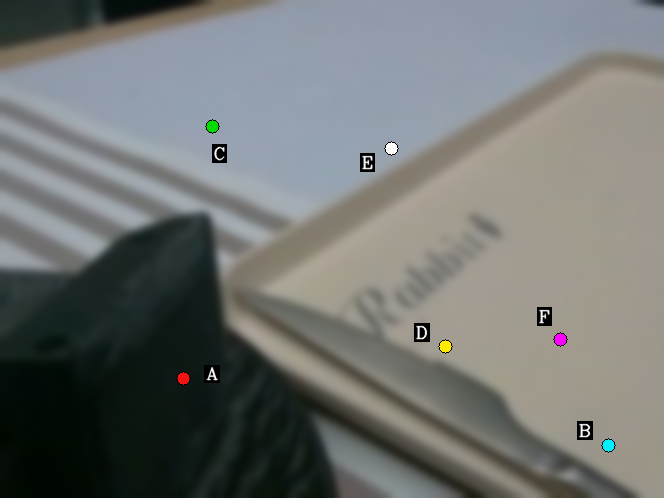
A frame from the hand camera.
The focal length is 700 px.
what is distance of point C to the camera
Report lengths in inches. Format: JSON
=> {"estimate_in": 15.3}
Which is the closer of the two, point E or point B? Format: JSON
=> {"estimate": "point B"}
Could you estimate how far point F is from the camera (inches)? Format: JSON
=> {"estimate_in": 9.0}
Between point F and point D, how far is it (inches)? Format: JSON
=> {"estimate_in": 1.6}
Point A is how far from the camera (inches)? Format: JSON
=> {"estimate_in": 3.7}
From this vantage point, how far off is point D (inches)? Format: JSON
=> {"estimate_in": 8.9}
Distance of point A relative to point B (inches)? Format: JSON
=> {"estimate_in": 5.6}
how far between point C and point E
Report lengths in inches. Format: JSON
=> {"estimate_in": 3.9}
